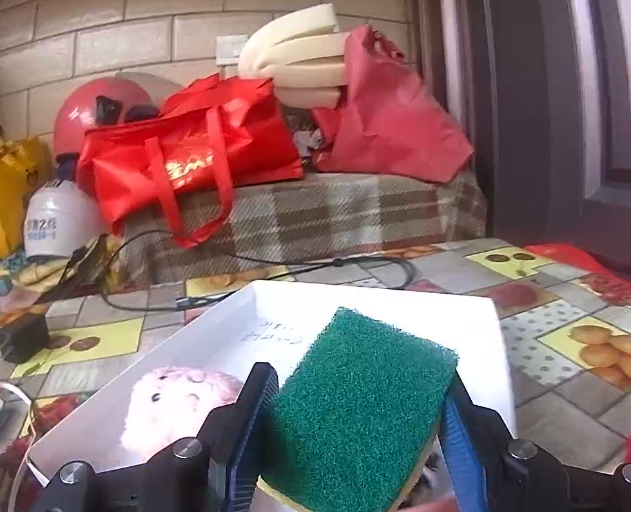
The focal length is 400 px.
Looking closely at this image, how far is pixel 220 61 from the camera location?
931 mm

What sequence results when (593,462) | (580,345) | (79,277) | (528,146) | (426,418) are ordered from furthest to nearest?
(528,146) > (79,277) > (580,345) > (593,462) > (426,418)

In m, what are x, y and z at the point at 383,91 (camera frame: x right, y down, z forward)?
(0.128, -0.326, 0.726)

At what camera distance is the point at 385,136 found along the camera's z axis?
2.367ft

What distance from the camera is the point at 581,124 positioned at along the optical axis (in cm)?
71.3

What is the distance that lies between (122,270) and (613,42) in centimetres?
108.9

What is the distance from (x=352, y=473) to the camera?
0.285ft

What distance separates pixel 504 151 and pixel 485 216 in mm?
155

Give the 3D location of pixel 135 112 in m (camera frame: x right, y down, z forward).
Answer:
(-0.374, -0.298, 0.724)

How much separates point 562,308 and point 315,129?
656 millimetres

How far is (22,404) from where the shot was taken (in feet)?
0.90

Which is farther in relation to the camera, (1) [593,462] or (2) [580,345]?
(2) [580,345]

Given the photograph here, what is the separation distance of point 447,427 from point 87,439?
234 mm

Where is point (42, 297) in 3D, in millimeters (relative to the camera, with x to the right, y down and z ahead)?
(-526, 69, 629)

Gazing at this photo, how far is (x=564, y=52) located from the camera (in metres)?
0.71

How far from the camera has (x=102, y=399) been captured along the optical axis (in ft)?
0.77

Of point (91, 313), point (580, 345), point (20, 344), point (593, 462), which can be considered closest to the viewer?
point (593, 462)

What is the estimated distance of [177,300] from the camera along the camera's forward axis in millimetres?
508

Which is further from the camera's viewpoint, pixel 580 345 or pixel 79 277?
pixel 79 277

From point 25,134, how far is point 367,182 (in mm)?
896

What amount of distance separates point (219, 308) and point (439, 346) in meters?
0.29

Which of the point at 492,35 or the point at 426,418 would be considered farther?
the point at 492,35

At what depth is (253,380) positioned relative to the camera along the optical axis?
0.345 ft
